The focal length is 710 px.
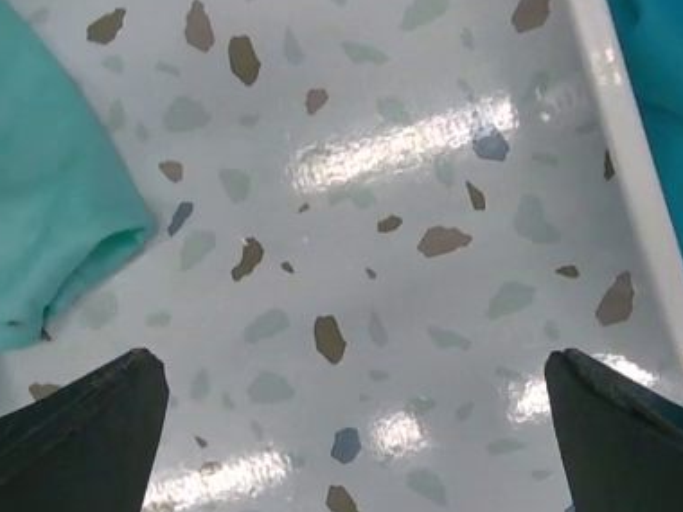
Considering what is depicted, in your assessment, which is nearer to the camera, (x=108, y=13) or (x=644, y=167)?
(x=644, y=167)

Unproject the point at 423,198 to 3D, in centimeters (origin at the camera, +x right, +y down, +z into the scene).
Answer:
(3.3, -2.3, 28.5)

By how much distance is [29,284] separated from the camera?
30.4 cm

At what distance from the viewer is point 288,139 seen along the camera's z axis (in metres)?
0.291

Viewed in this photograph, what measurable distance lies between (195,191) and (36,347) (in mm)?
101

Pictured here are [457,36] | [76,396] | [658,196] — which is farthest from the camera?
[457,36]

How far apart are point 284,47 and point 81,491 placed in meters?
0.220

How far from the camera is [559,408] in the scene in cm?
14.1

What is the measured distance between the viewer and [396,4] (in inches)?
11.10

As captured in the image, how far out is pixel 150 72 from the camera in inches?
11.74

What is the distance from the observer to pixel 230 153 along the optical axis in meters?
0.295

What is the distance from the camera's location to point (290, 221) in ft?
0.962

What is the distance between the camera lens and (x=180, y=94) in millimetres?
297

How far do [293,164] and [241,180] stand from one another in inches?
0.90

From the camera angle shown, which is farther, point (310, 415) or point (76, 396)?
point (310, 415)

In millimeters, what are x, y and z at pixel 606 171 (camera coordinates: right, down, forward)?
(103, -33, 274)

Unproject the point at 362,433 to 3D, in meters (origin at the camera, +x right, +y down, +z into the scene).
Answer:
(0.009, 0.074, 0.294)

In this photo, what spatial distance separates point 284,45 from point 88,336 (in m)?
0.150

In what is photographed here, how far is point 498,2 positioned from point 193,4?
0.123 meters

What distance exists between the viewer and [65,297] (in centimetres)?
30.7

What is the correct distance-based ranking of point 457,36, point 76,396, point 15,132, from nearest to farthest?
point 76,396, point 457,36, point 15,132

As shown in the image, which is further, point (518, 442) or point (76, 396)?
point (518, 442)

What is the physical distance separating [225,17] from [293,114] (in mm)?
49
